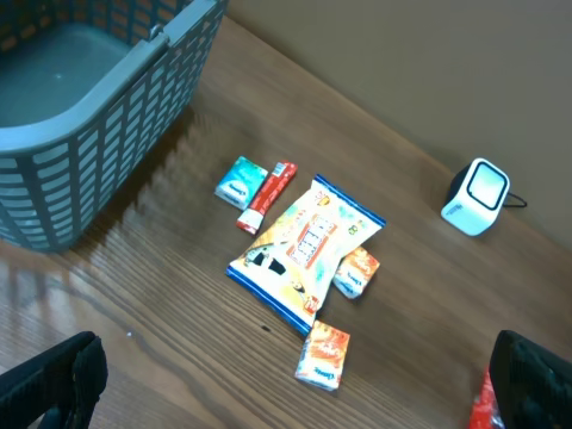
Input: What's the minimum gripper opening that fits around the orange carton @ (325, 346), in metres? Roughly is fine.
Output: 0.06 metres.
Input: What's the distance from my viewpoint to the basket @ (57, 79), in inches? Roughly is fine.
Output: 22 inches.
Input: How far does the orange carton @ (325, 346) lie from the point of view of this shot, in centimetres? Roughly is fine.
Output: 50 centimetres.
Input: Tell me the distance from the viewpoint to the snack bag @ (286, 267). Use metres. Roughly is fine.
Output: 0.54 metres.
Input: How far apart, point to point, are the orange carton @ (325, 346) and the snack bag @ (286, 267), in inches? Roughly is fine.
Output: 5 inches.
